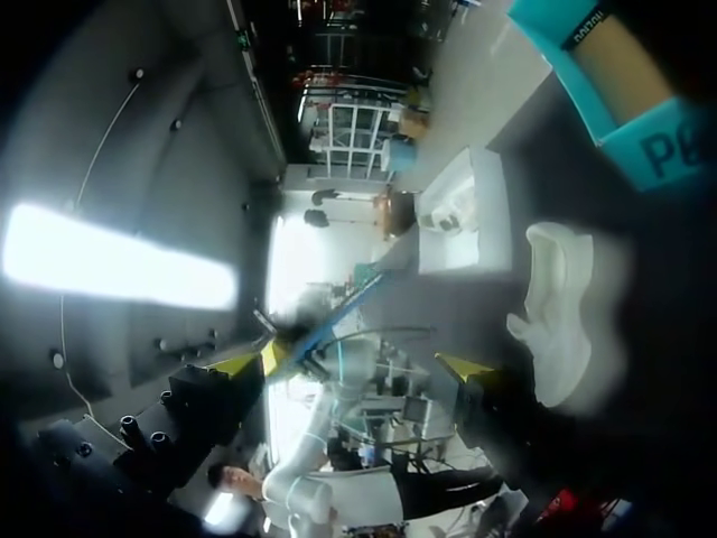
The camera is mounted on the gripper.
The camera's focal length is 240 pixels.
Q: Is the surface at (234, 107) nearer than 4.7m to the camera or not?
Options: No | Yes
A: Yes
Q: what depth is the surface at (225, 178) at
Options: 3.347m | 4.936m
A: 3.347m
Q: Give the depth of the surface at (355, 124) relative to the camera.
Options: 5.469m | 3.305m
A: 3.305m
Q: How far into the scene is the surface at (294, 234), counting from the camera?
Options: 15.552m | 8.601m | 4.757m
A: 4.757m
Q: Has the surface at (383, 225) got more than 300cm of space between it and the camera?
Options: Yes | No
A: Yes
